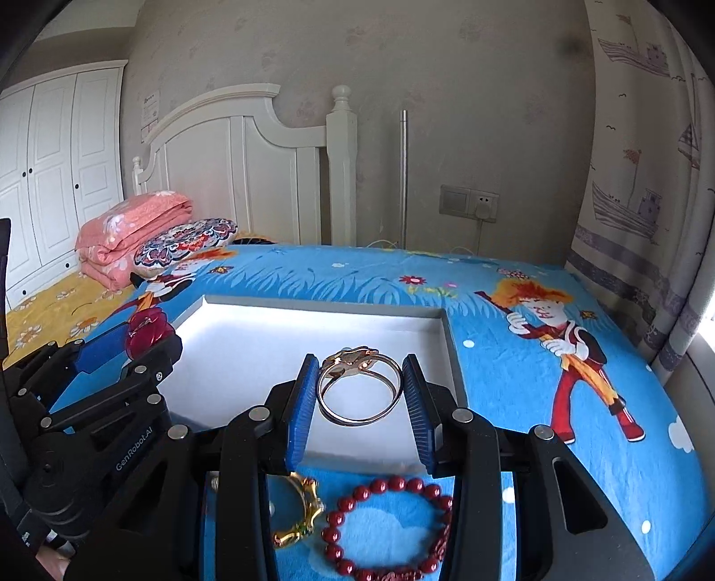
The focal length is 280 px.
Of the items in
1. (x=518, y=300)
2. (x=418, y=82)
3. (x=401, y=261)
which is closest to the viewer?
(x=518, y=300)

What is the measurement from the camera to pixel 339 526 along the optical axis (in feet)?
0.403

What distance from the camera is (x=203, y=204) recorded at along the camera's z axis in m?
1.059

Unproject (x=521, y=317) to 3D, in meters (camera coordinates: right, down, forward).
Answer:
(0.212, 0.029, 0.317)

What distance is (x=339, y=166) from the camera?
75.4 centimetres

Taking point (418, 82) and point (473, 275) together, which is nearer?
point (473, 275)

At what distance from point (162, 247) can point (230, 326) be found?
0.587m

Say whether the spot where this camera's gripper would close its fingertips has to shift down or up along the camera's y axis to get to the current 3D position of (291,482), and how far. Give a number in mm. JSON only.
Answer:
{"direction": "down", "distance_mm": 84}

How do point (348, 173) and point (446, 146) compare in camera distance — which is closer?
point (446, 146)

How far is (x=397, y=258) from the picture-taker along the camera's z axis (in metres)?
0.479

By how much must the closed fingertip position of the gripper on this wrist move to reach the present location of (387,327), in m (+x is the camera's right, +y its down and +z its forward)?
(0.028, -0.002, 0.160)

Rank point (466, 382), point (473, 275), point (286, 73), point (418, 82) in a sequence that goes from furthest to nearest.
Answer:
point (286, 73), point (418, 82), point (473, 275), point (466, 382)

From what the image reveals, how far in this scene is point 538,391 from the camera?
0.684 ft

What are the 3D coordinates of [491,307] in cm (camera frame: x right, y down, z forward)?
(17.8, 1.6, 34.2)

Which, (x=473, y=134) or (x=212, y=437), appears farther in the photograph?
(x=473, y=134)

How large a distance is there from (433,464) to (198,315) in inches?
12.49

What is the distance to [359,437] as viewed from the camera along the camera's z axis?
0.602 feet

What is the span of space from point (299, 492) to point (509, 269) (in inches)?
18.89

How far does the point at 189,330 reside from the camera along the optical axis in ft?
0.899

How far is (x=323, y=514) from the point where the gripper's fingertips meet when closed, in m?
0.101

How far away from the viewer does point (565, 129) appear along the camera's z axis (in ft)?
1.652

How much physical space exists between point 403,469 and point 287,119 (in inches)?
40.15

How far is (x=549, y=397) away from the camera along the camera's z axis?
0.200 m

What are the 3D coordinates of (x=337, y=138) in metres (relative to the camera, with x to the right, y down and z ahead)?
(-0.066, -0.461, 0.715)

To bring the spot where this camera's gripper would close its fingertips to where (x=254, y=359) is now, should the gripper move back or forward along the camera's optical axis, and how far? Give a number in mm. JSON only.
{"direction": "forward", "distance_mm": 122}

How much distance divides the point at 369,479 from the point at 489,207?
76.2cm

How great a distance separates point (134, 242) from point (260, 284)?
879 millimetres
